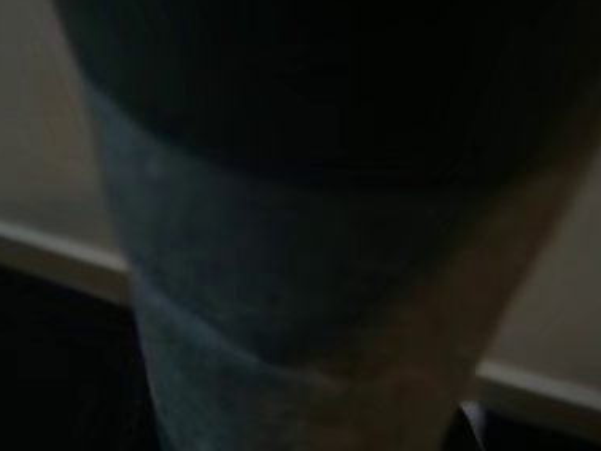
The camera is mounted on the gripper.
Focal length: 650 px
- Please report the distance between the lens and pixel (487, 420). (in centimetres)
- 75.6 cm.
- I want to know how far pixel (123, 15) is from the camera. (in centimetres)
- 4.0 cm.
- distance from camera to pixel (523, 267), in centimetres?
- 5.2 cm.
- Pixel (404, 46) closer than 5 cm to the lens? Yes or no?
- Yes.
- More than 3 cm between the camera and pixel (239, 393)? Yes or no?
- Yes.
